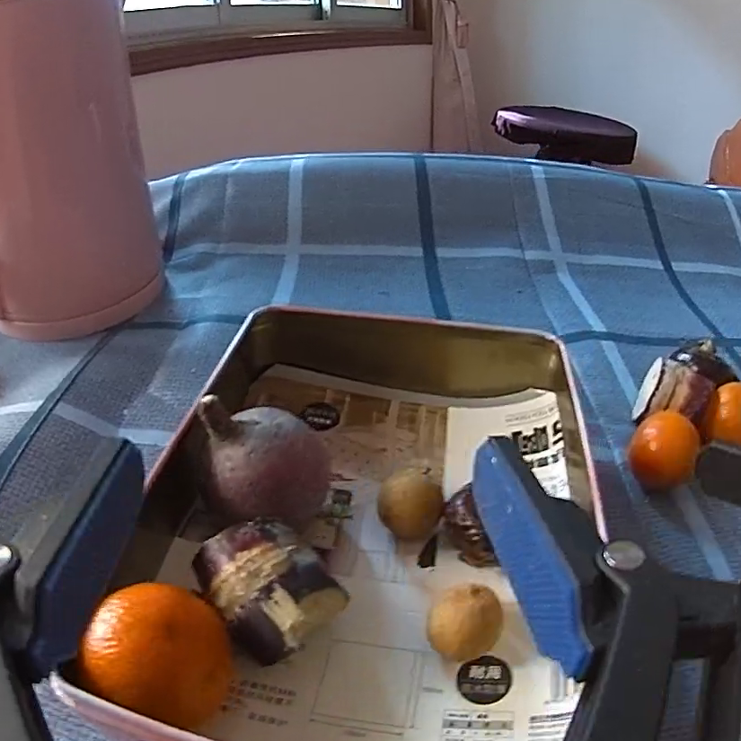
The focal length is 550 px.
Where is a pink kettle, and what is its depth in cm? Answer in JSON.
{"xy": [26, 156], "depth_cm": 28.9}
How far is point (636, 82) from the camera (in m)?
2.02
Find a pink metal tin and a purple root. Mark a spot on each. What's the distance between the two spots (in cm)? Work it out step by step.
Pink metal tin: pixel (403, 331), depth ≈ 25.7 cm
Purple root: pixel (264, 466), depth ≈ 18.0 cm
Gap in the image plane ≈ 7.3 cm
Depth gap = 25.7 - 18.0 = 7.7 cm
Total distance = sqrt(gap in the image plane^2 + depth gap^2) = sqrt(7.3^2 + 7.7^2) = 10.6 cm
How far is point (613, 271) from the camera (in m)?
0.38
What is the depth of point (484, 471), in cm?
11.3
